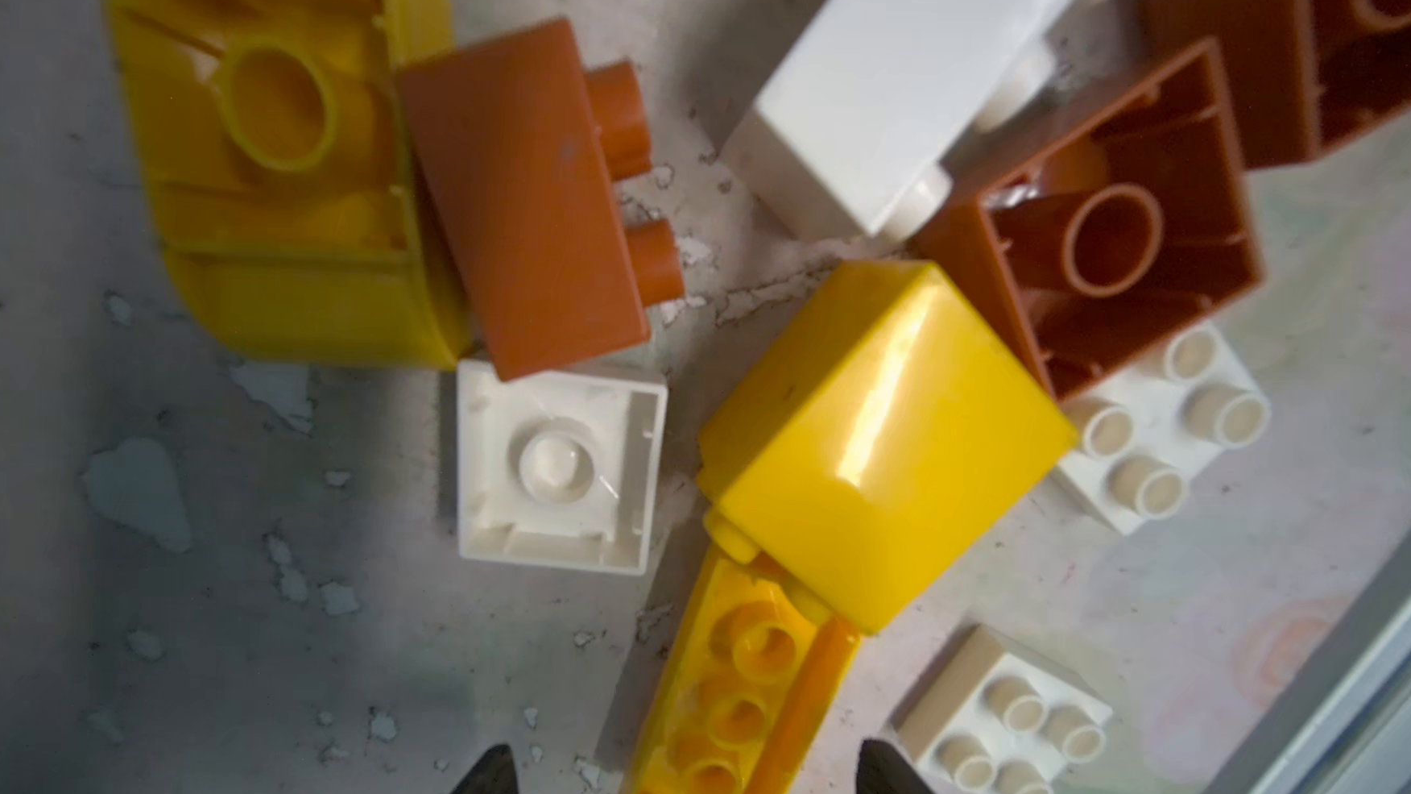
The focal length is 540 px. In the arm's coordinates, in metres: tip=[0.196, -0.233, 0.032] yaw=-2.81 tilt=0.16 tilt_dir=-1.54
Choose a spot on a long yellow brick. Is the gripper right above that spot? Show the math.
Long yellow brick: pixel (728, 730)
Spot straight below the gripper: (678, 711)
Error right in the picture ≈ 0.010 m
Error up in the picture ≈ -0.004 m
Picture right, in the arm's axes = (cos(yaw), sin(yaw)) = (cos(-2.81), sin(-2.81)) = (-0.946, -0.326)
Picture up, in the arm's axes = (-sin(yaw), cos(yaw)) = (0.326, -0.946)
Move = error right · picture right + error up · picture up = 0.010 · (-0.946, -0.326) + (-0.004) · (0.326, -0.946) = (-0.011, 0.001) m
Goal = tip + move = (0.196, -0.233) + (-0.011, 0.001) = (0.185, -0.232) m
Distance to move = √((-0.011)² + 0.001²) = 0.011 m
Lined up (within 0.02 m)? 0.011 < 0.02, so yes
